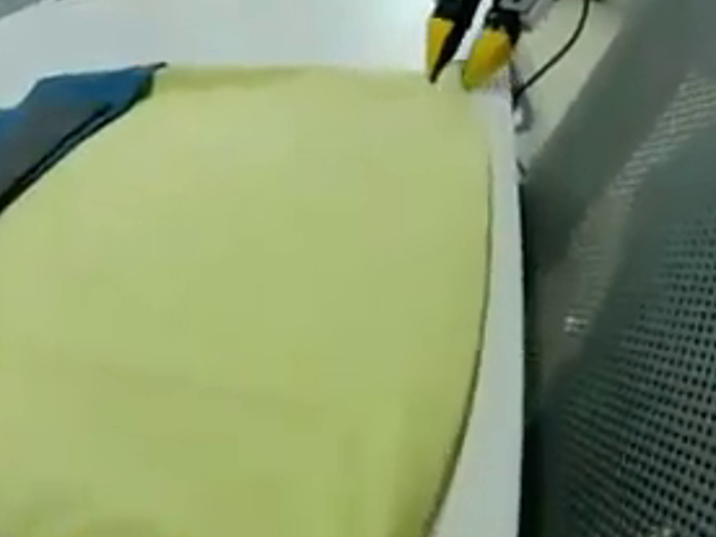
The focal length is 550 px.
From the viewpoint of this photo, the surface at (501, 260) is 22.1 cm away.
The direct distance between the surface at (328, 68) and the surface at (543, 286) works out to 25.3 cm.
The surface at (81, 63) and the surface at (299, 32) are 23.3 cm apart.
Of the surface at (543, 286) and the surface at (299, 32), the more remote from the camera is the surface at (299, 32).
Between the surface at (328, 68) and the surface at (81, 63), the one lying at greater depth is the surface at (81, 63).
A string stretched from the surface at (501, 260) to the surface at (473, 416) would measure 8.1 cm.
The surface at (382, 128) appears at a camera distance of 31.1 cm.
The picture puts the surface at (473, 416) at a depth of 16.1 cm.
